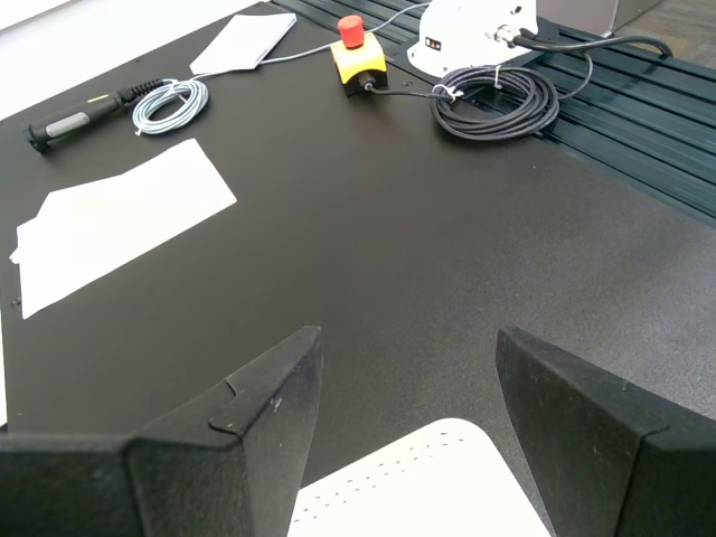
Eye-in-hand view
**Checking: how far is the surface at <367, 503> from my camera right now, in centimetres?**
About 33.4 cm from the camera.

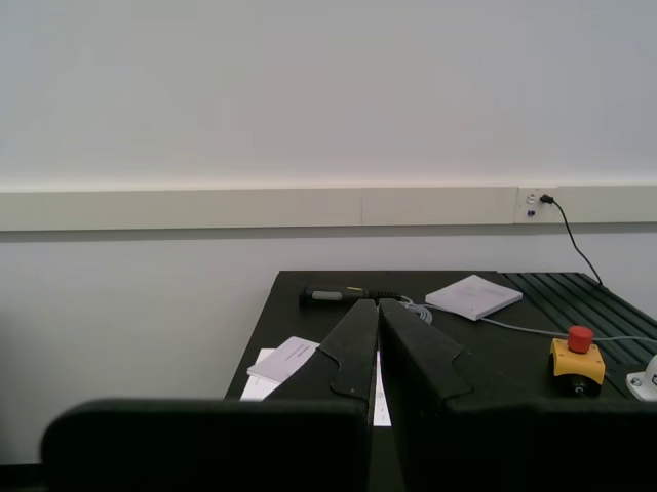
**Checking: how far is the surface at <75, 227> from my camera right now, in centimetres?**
About 119.1 cm from the camera.

